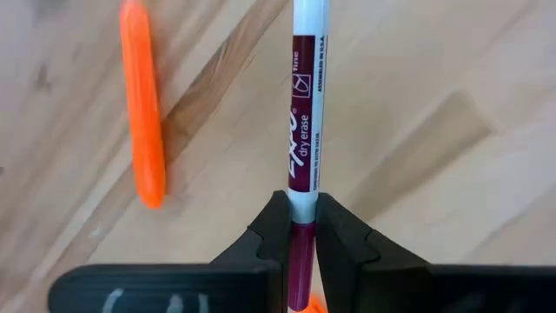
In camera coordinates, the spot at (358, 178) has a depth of 145mm.
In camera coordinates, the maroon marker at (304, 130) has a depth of 86mm.
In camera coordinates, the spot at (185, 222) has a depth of 149mm.
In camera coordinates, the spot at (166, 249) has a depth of 154mm.
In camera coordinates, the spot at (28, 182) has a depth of 137mm.
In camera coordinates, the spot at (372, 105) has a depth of 132mm.
